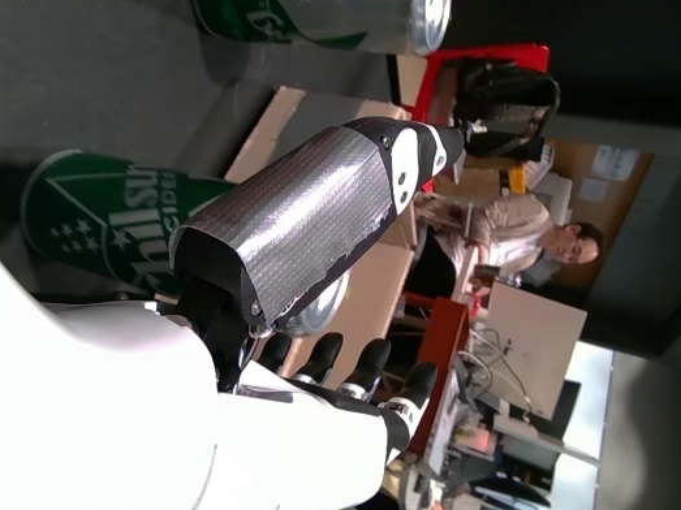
Give a pixel on a seated person, and its distance along the optical axis in cm. (x=518, y=229), 227cm
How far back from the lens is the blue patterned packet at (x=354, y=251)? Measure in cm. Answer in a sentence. I can't spot any blue patterned packet.
